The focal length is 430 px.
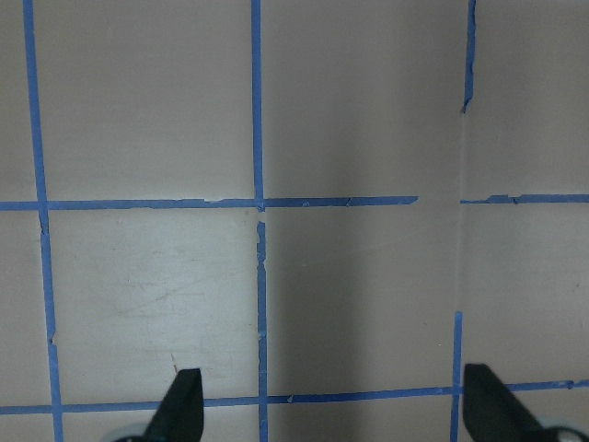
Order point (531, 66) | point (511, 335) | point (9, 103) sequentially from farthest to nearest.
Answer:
point (511, 335)
point (531, 66)
point (9, 103)

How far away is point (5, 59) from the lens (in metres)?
0.45

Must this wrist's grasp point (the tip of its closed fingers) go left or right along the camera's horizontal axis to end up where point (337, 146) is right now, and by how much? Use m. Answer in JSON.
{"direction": "right", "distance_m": 0.033}

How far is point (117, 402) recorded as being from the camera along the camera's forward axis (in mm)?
506

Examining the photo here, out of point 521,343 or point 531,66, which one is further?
point 521,343

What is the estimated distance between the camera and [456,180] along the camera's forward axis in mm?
506

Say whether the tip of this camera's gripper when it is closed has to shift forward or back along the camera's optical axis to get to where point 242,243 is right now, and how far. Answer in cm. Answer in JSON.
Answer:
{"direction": "forward", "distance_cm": 33.4}

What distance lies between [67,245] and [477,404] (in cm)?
47.0

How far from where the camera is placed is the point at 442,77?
1.608ft

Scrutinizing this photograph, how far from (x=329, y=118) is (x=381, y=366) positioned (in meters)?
0.31

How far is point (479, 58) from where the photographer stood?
1.611 ft

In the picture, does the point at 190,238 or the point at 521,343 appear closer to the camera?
the point at 190,238

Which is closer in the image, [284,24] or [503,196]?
[284,24]

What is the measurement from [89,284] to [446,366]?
1.447 feet

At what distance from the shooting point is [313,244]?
50.1cm

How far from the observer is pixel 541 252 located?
0.53 m

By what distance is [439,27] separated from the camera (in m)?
0.48

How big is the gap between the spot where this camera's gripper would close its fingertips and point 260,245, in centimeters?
34.2

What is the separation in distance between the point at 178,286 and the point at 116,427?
18.9 cm

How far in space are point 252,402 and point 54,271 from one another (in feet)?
0.91

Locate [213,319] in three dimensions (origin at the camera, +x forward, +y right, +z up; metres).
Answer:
(0.502, -0.101, -0.116)

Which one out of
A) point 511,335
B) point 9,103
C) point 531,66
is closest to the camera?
point 9,103

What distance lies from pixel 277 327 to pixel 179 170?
0.22 meters

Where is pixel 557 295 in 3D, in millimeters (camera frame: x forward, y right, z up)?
(533, 325, -94)

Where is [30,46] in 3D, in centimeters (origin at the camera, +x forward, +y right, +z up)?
(45.3, -28.6, 18.6)

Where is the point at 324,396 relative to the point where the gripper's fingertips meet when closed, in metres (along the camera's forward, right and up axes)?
(0.364, 0.020, -0.158)

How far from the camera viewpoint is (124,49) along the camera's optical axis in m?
0.46
